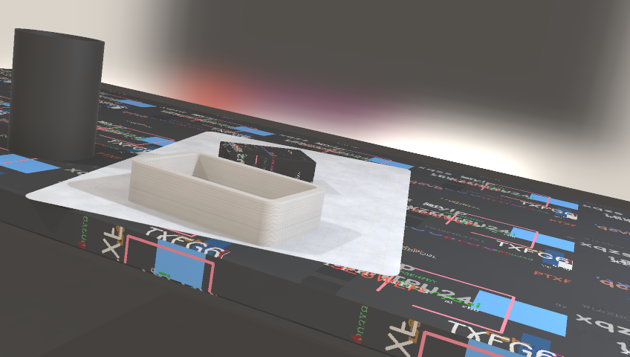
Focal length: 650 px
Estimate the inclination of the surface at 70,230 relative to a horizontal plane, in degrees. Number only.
90
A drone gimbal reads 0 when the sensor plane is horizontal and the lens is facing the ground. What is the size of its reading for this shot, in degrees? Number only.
78
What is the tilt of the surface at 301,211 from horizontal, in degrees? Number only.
90
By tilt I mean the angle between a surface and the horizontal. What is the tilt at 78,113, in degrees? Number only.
90
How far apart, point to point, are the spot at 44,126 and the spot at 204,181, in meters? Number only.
0.208
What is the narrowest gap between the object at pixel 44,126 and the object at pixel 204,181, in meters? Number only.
0.115
